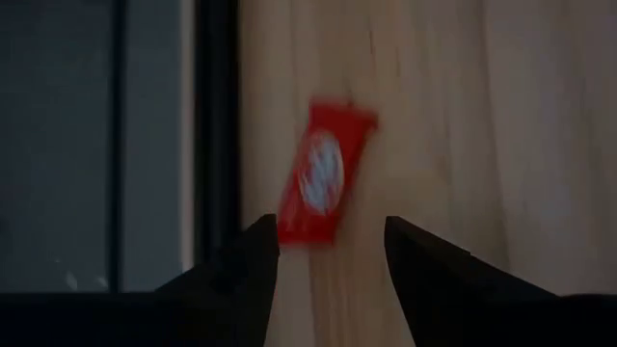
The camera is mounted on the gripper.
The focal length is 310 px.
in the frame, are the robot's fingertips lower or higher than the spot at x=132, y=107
In the frame, the robot's fingertips appear lower than the spot at x=132, y=107.
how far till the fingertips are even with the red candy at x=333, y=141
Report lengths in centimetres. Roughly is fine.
About 5 cm, forward only.
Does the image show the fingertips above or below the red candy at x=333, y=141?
The fingertips appear below the red candy at x=333, y=141 in the image.
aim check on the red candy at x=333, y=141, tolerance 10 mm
No
